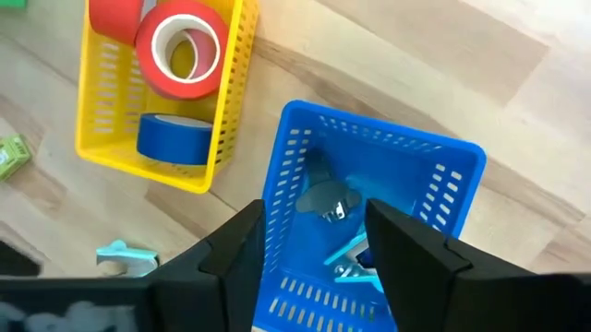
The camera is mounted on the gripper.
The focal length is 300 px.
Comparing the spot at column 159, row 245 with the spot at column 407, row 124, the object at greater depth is the spot at column 159, row 245.
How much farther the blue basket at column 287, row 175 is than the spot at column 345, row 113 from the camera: 3.9 cm.
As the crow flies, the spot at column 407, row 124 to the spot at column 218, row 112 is 13.2 cm.
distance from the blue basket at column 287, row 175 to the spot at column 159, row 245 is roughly 16.1 cm
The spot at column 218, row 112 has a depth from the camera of 19.1 cm.
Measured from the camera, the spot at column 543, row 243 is 20.4 cm away.
